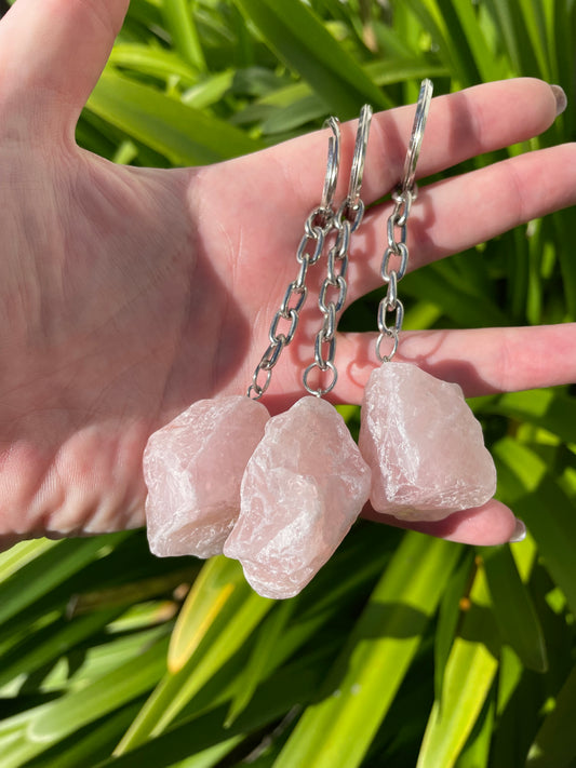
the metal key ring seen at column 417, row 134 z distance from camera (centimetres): 28
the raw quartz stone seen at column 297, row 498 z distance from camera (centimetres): 25
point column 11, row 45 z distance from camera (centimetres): 26
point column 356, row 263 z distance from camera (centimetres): 30
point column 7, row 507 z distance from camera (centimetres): 28
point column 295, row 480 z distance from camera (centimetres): 25
